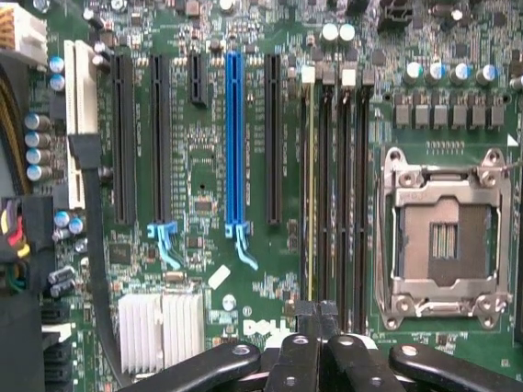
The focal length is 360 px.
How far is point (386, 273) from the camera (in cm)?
20.3
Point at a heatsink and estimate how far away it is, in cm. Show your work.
Position in the image: (162, 327)
Opposite edges: (119, 334), (203, 331)
Span in the image = √((203 − 119)² + (334 − 331)²) = 84 px
Physical span ≈ 4.5 cm
Distance from the camera = focal length × physical span / span in the image = 360 × 4.5 / 84 = 19.3 cm
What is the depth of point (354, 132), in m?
0.201
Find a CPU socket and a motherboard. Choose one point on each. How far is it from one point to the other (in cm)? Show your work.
CPU socket: pixel (444, 216), depth ≈ 20.2 cm
Motherboard: pixel (307, 136), depth ≈ 19.8 cm
Gap in the image plane ≈ 8.9 cm
Depth gap = 20.2 − 19.8 = 0.4 cm
Total distance = √(gap in the image plane² + depth gap²) = √(8.9² + 0.4²) = 8.9 cm
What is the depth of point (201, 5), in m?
0.197
